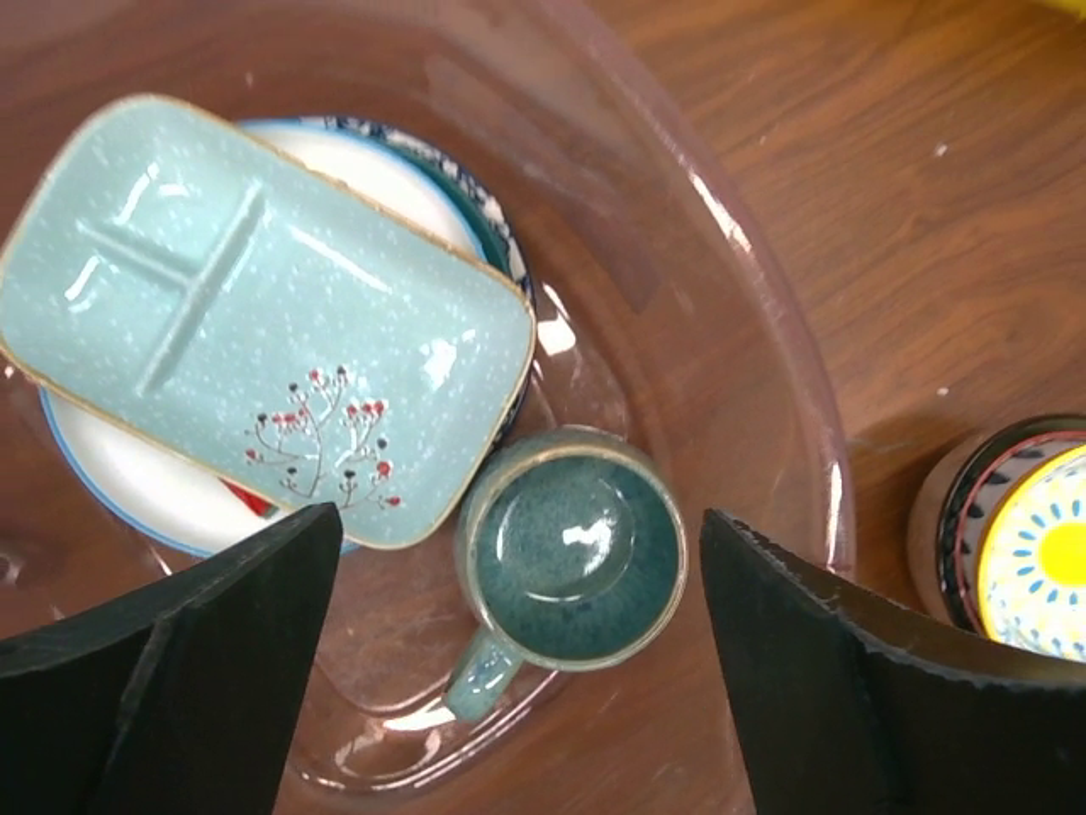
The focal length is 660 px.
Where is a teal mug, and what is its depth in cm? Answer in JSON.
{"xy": [570, 535], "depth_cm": 34.4}
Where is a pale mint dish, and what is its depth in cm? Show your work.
Pixel: (206, 292)
Edge pixels: (33, 198), (488, 447)
Span in the image = sqrt((488 - 33)**2 + (447 - 198)**2) = 519 px
Actual span ~ 22.0 cm
Depth = focal length * actual span / span in the image = 660 * 22.0 / 519 = 28.0 cm
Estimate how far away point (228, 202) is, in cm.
29.5
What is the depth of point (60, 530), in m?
0.345
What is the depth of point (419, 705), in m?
0.348
